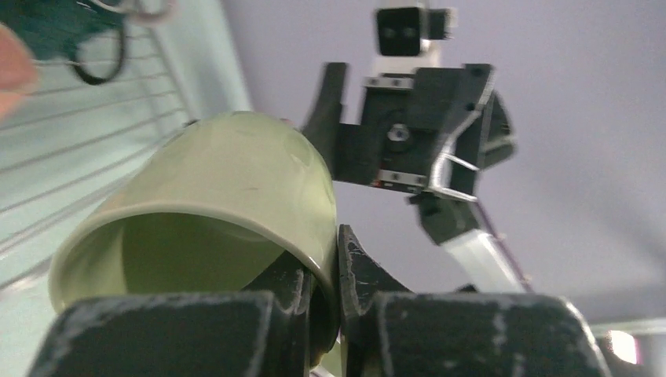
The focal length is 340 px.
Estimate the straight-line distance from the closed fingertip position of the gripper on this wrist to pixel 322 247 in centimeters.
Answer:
4.8

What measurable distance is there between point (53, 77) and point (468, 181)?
1.357 ft

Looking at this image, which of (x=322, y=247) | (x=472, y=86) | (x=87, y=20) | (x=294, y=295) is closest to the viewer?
(x=294, y=295)

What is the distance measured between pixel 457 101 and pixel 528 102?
60.6cm

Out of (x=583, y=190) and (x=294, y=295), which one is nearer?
(x=294, y=295)

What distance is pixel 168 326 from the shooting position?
0.032m

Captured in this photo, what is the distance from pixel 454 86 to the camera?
0.259m

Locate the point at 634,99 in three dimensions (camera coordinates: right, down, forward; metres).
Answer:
(0.617, -0.186, 0.687)

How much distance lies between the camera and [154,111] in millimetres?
476

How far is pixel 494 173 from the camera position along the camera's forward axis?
0.767 m

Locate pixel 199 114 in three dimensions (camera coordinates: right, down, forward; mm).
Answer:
(-234, -131, 584)

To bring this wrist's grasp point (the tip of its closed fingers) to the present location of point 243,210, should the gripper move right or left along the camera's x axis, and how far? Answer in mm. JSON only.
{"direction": "left", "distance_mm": 23}

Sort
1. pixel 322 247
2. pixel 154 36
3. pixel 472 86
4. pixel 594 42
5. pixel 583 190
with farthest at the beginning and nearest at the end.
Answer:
pixel 583 190 → pixel 594 42 → pixel 154 36 → pixel 472 86 → pixel 322 247

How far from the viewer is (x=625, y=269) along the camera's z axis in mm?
768

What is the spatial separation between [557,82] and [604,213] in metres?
0.313

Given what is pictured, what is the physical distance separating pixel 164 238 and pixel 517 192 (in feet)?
2.612

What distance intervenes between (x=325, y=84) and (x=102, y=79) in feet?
0.702

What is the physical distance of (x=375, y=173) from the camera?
10.91 inches

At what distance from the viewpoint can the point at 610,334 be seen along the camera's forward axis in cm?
78.4

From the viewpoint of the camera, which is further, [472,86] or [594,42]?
[594,42]

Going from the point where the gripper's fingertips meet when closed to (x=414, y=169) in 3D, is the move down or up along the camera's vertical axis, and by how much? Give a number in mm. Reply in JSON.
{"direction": "up", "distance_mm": 35}

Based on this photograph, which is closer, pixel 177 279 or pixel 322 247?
pixel 322 247

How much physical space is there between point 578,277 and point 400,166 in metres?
0.759

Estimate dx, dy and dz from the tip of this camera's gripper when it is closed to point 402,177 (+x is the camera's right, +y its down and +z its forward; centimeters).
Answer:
(5.7, -2.8, 12.7)

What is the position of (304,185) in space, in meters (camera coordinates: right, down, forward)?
(-0.010, -0.001, 0.115)

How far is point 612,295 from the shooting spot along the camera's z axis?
2.582 ft

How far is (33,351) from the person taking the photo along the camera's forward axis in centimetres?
27.9
